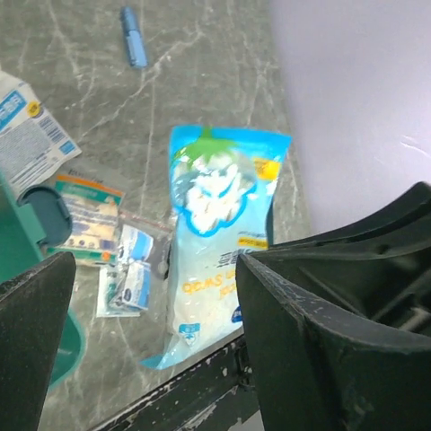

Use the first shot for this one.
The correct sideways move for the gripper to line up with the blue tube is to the left.
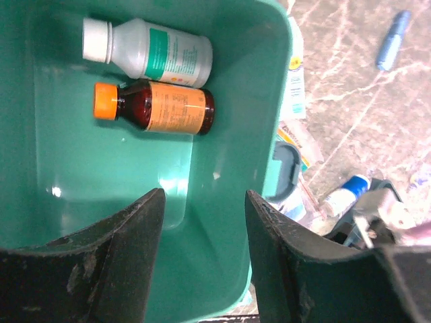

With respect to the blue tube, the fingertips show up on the left side of the frame.
